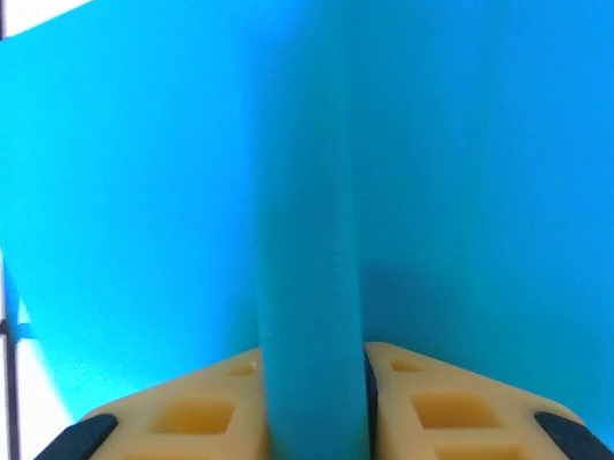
How far forward is the teal-blue paper near 103,126, measured from the fingertips along where the gripper points? No need to be exact. 24 millimetres
I'm trying to aim at the teal-blue paper near 103,126 — tell me the sideways and up/down shift. No need to be exact. 46 millimetres left and 43 millimetres up
